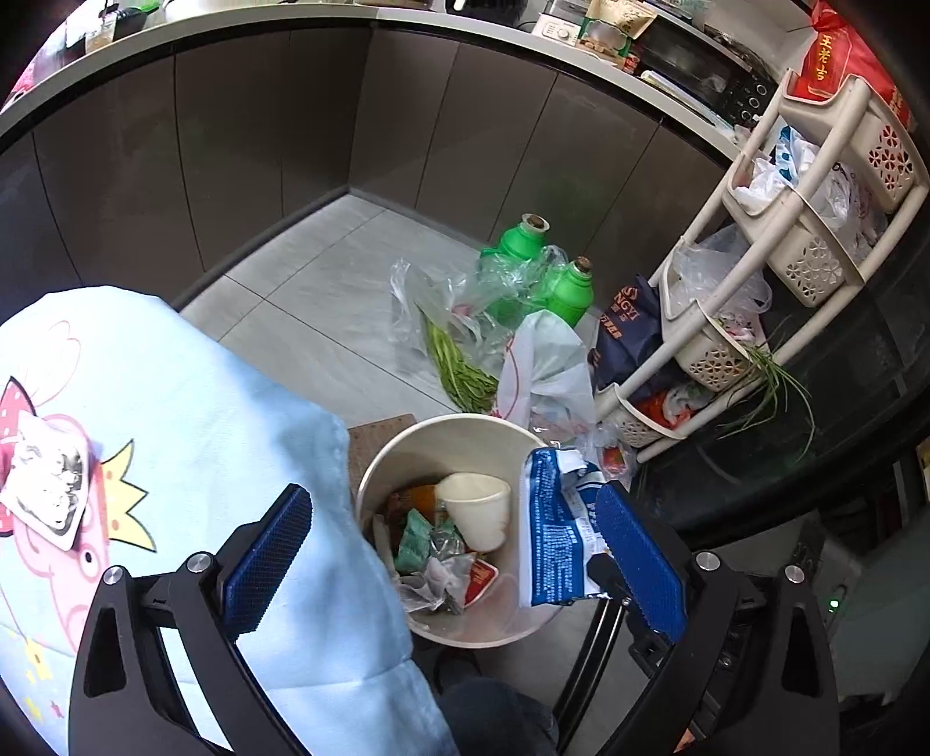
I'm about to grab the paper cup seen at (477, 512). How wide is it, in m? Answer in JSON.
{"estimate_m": 0.075}
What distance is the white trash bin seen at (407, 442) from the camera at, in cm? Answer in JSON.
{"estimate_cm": 29.8}
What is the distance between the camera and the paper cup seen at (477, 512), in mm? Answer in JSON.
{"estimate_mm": 374}
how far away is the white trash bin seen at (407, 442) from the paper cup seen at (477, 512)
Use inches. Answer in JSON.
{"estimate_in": 5.3}
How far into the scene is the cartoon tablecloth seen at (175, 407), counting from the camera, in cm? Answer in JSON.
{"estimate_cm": 15.2}
